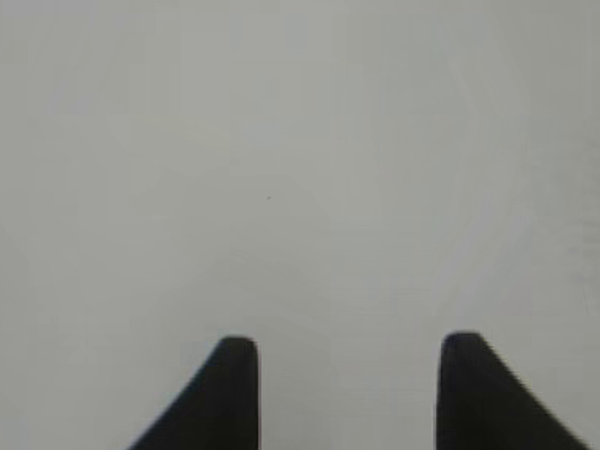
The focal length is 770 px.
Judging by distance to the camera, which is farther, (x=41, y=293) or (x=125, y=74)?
(x=125, y=74)

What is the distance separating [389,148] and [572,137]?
12.8cm

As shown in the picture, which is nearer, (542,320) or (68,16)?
(542,320)

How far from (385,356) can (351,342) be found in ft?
0.065

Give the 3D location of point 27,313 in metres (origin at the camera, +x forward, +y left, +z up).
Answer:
(0.457, 0.155, -0.050)

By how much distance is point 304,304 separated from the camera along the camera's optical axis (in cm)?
44.9

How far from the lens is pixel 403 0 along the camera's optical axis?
665mm

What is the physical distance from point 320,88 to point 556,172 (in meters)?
0.186

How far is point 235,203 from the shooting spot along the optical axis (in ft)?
1.662

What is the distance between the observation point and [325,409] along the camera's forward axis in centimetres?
40.4

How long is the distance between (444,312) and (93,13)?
426 mm

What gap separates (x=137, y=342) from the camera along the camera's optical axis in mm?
439

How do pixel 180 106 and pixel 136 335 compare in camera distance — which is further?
pixel 180 106

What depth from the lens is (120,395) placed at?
417 millimetres

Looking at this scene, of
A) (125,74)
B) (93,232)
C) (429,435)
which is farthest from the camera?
(125,74)

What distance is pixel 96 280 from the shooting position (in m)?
0.470

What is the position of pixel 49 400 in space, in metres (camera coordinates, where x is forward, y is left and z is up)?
(0.419, 0.129, -0.090)

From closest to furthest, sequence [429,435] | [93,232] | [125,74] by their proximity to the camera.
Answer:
1. [429,435]
2. [93,232]
3. [125,74]

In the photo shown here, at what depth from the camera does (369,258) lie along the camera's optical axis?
0.468 metres

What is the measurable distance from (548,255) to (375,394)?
0.140 meters

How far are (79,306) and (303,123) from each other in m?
0.203

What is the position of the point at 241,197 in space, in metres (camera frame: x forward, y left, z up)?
(0.511, 0.038, 0.018)

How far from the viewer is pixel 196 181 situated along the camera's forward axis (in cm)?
52.3
